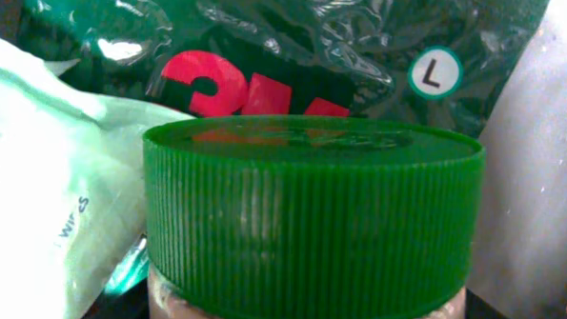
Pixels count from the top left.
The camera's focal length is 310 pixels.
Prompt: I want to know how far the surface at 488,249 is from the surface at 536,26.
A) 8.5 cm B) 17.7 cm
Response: A

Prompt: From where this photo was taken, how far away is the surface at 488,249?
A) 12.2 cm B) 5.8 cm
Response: A

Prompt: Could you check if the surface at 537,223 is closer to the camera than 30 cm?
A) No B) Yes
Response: B

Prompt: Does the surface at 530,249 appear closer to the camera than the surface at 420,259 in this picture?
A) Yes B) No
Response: B

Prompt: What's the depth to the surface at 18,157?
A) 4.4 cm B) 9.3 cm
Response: B

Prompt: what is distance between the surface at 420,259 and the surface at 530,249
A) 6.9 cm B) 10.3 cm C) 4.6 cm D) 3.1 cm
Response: B

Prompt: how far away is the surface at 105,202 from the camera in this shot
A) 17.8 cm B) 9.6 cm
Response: B

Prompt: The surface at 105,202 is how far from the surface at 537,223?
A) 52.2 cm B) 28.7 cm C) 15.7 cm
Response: C

